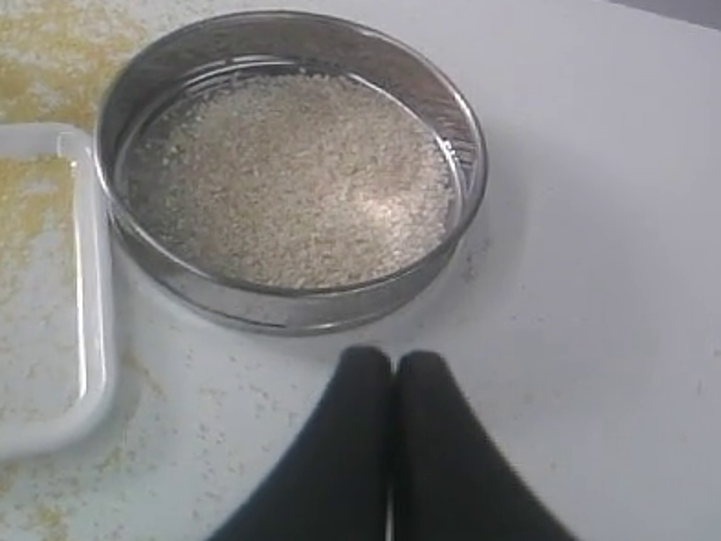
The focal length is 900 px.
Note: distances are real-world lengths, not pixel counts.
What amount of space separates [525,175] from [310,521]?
48.9 cm

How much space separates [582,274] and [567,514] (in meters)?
0.139

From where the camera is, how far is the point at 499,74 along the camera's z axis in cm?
59.9

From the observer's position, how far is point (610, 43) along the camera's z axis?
63.2cm

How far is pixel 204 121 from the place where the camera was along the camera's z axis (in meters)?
0.529

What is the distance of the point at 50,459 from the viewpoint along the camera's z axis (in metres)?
0.415

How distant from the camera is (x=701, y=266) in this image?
52.5 cm

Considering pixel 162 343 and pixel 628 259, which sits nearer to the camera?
pixel 162 343

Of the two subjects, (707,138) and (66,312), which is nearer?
(66,312)

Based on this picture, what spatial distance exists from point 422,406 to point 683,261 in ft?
1.520

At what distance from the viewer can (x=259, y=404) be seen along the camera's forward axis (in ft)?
1.452

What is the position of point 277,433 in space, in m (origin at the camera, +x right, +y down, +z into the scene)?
(-0.038, 0.075, 0.436)

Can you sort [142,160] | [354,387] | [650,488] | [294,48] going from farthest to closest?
[294,48], [142,160], [650,488], [354,387]

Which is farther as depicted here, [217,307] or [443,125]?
[443,125]

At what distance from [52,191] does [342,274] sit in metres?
0.163

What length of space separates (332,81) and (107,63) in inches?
5.51

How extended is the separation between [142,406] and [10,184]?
0.496 feet

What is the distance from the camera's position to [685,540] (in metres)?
0.431

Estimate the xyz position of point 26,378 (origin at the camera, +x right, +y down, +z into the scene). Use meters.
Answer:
(-0.153, 0.049, 0.433)

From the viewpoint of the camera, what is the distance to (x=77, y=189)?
496 mm

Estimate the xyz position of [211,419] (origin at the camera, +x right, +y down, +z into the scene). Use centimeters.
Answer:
(-6.9, 6.8, 43.5)

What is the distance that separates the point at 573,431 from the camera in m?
0.455

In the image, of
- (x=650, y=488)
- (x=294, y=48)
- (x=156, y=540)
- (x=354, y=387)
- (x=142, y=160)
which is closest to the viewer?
(x=354, y=387)
